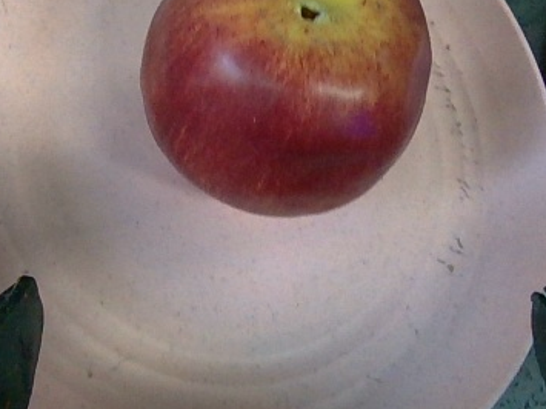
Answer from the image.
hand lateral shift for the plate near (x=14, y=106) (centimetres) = 7.5 to the left
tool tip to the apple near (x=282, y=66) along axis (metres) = 0.058
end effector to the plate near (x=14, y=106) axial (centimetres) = 9.9
